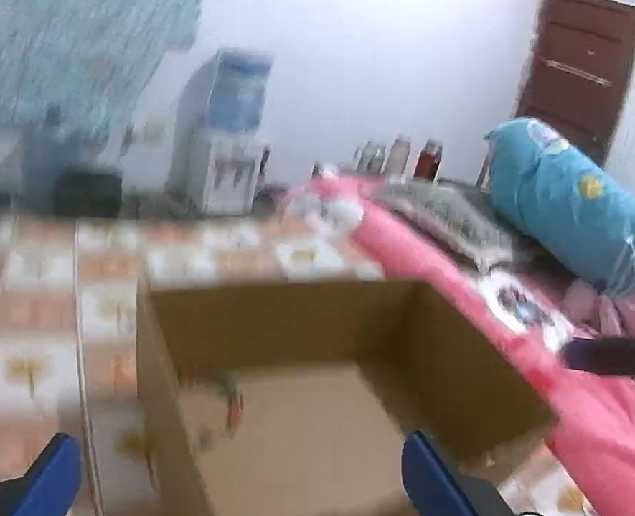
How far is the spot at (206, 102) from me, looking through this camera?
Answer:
1.92m
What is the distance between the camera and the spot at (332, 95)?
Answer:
2.20m
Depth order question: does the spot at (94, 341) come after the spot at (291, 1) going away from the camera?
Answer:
No
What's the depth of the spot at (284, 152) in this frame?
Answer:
2.24m
